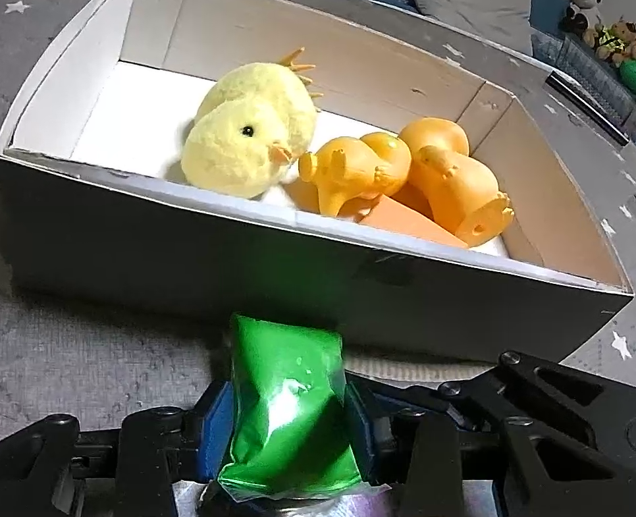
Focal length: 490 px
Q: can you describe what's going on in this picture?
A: a black gripper holds a shiny green packet in front of an open box with a plush chick and some orange toys inside, on a grey surface with white stars.
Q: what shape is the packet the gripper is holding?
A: it's roughly rectangular, like a small puffy pillow.
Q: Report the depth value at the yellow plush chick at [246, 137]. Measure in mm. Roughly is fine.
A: around 211 millimeters
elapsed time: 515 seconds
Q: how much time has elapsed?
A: 515 seconds have elapsed.
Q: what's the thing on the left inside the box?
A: a yellow plush chick
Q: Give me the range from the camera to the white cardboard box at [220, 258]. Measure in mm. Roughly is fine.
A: around 158 millimeters
